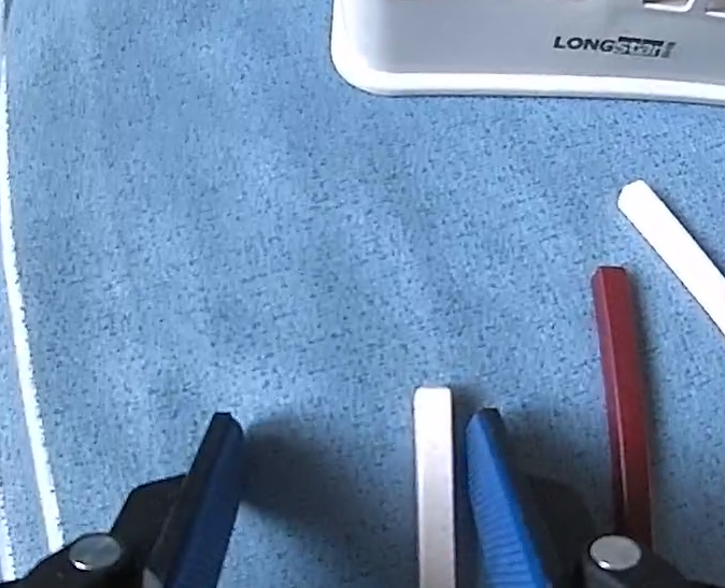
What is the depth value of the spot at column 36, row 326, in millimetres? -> approximately 141 millimetres
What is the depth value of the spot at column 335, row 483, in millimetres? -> approximately 127 millimetres
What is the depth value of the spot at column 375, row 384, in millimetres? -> approximately 136 millimetres
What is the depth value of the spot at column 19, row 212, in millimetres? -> approximately 154 millimetres
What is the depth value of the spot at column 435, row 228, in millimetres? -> approximately 152 millimetres
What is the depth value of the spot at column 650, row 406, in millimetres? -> approximately 132 millimetres
